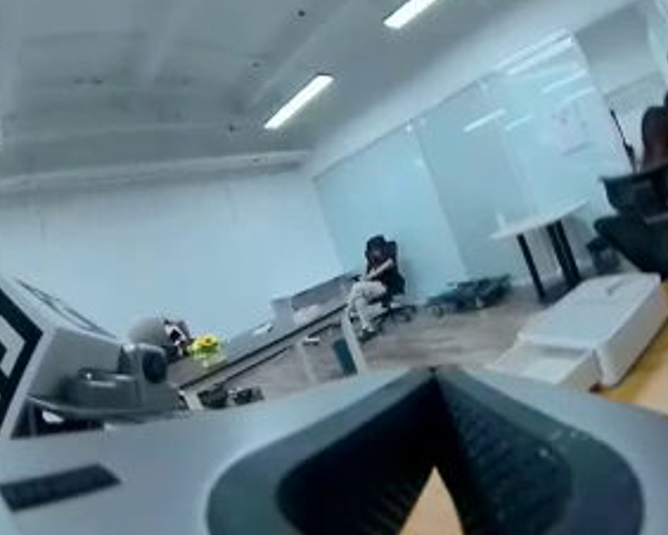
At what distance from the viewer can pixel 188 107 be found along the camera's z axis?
4423 mm

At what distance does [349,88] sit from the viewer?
4.437 m

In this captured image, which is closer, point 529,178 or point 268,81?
point 529,178

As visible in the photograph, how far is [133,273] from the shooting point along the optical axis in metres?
4.333

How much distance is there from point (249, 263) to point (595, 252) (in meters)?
4.217

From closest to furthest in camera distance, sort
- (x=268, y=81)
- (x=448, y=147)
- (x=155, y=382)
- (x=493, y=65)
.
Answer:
(x=155, y=382)
(x=493, y=65)
(x=448, y=147)
(x=268, y=81)

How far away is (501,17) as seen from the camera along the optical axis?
2822 millimetres

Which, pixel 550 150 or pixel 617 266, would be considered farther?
pixel 550 150

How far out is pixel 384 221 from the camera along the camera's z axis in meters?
4.660

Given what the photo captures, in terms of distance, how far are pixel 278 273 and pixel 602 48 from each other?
486.8 centimetres

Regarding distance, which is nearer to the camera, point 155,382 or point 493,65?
point 155,382

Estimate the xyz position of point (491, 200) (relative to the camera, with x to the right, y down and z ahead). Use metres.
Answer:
(1.695, -0.703, 3.568)

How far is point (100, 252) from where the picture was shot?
4.183 metres

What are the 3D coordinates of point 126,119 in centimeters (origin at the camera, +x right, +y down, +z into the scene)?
(-260.8, -165.5, 403.8)

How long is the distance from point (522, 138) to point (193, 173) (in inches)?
166.70

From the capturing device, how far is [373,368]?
328.9cm

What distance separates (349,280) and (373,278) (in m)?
0.772

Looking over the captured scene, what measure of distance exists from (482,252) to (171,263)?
12.367 feet

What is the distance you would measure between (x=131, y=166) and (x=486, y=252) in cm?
426.6

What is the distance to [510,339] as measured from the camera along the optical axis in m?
2.524

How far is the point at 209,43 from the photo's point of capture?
358.9 centimetres

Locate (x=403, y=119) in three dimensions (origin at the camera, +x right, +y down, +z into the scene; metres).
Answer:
(0.804, -1.794, 4.039)

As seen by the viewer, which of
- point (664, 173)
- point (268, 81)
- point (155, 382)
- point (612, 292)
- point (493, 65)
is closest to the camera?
point (155, 382)
